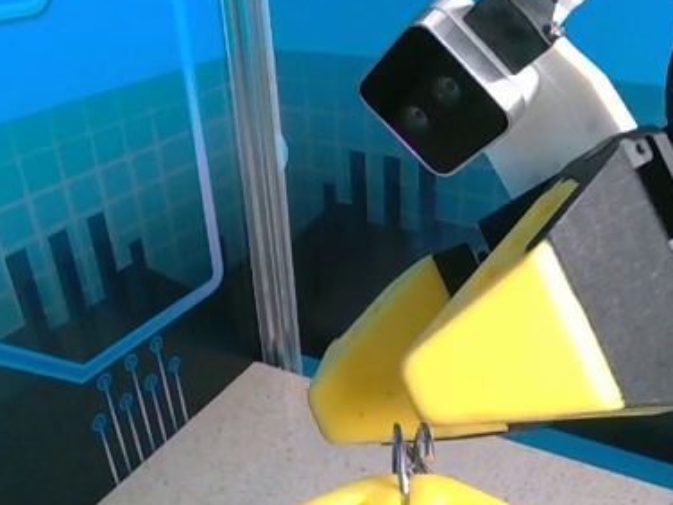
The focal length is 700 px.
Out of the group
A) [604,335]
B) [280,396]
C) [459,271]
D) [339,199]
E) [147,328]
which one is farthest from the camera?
[280,396]

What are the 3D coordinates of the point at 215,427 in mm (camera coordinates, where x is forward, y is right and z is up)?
(837, -141, -207)

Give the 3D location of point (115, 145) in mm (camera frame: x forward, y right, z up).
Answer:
(675, -207, 100)

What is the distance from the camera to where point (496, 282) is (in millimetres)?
133

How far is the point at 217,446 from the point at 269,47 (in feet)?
1.48

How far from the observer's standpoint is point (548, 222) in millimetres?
137

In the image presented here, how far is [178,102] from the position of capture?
73.0 centimetres

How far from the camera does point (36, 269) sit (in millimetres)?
629

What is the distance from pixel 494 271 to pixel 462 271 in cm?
6.9

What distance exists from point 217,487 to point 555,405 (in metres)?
0.68

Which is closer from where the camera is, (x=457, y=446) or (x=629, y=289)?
(x=629, y=289)

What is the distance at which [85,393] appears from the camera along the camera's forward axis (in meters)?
0.70

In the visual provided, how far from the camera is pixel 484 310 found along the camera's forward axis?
0.434 ft

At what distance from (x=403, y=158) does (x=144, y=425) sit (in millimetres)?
407

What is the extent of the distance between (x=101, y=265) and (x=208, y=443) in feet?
0.83

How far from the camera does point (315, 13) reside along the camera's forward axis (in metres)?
0.73

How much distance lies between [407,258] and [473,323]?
68.1 cm

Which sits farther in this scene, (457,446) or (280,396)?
(280,396)

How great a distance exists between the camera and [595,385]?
0.13 meters

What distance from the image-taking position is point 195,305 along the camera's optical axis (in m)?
0.82

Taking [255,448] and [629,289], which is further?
[255,448]

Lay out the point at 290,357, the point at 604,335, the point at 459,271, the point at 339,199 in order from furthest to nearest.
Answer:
1. the point at 290,357
2. the point at 339,199
3. the point at 459,271
4. the point at 604,335

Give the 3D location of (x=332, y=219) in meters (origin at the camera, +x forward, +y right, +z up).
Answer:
(0.843, -0.004, 0.040)
